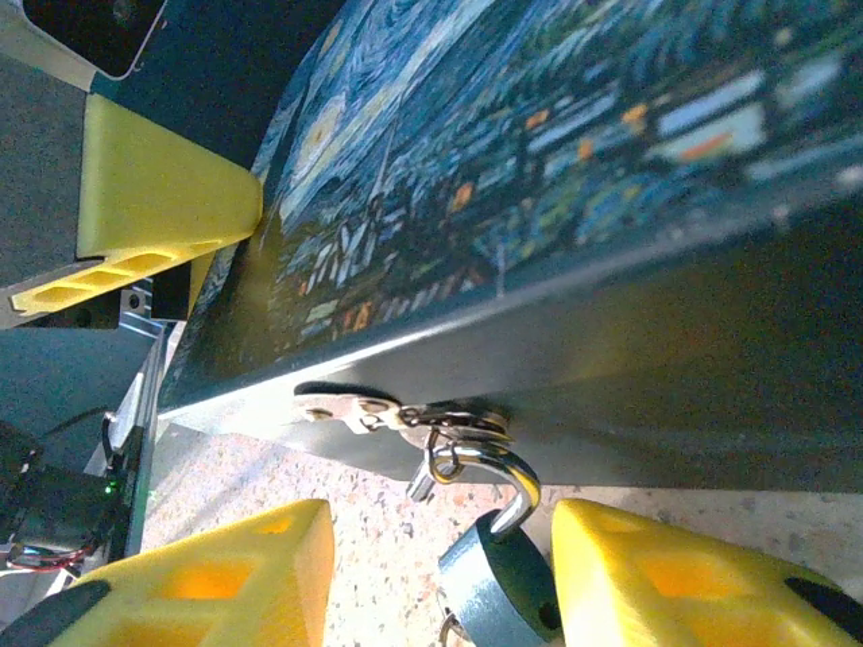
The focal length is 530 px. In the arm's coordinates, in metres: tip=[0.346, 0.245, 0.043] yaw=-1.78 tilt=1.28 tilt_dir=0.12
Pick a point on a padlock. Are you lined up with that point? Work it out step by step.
Padlock: at (496, 588)
Where the gripper would land if lowered straight down: (499, 542)
Error right in the image ~ -0.001 m
Error up in the image ~ -0.008 m
Image right, in the arm's axes = (cos(yaw), sin(yaw)) = (cos(-1.78), sin(-1.78)) = (-0.208, -0.978)
Image up, in the arm's axes = (-sin(yaw), cos(yaw)) = (0.978, -0.208)
Move = error right * image right + error up * image up = -0.001 * (-0.208, -0.978) + (-0.008) * (0.978, -0.208) = (-0.008, 0.003) m
New position = tip + move = (0.346, 0.245) + (-0.008, 0.003) = (0.338, 0.248) m
Length of the move = sqrt((-0.008)**2 + 0.003**2) = 0.009 m
Lined up (within 0.02 m)? 0.009 < 0.02, so yes
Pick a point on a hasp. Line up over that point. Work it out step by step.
Hasp: at (352, 405)
Where the gripper would land if lowered straight down: (499, 542)
Error right in the image ~ 0.014 m (measured parallel to the ground, though from here the point appears left of the landing spot)
Error up in the image ~ 0.006 m
Image right, in the arm's axes = (cos(yaw), sin(yaw)) = (cos(-1.78), sin(-1.78)) = (-0.208, -0.978)
Image up, in the arm's axes = (-sin(yaw), cos(yaw)) = (0.978, -0.208)
Move = error right * image right + error up * image up = 0.014 * (-0.208, -0.978) + 0.006 * (0.978, -0.208) = (0.003, -0.015) m
New position = tip + move = (0.346, 0.245) + (0.003, -0.015) = (0.349, 0.230) m
Length of the move = sqrt(0.003**2 + (-0.015)**2) = 0.015 m
Lined up before the move (within 0.02 m)? 0.015 < 0.02, so yes
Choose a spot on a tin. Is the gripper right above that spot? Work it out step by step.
Tin: at (607, 148)
Where the gripper would land if lowered straight down: (499, 542)
Error right in the image ~ 0.060 m
Error up in the image ~ 0.005 m
Image right, in the arm's axes = (cos(yaw), sin(yaw)) = (cos(-1.78), sin(-1.78)) = (-0.208, -0.978)
Image up, in the arm's axes = (-sin(yaw), cos(yaw)) = (0.978, -0.208)
Move = error right * image right + error up * image up = 0.060 * (-0.208, -0.978) + 0.005 * (0.978, -0.208) = (-0.008, -0.060) m
New position = tip + move = (0.346, 0.245) + (-0.008, -0.060) = (0.338, 0.185) m
Length of the move = sqrt((-0.008)**2 + (-0.060)**2) = 0.061 m
Lined up (within 0.02 m)? 0.061 >= 0.02, so no
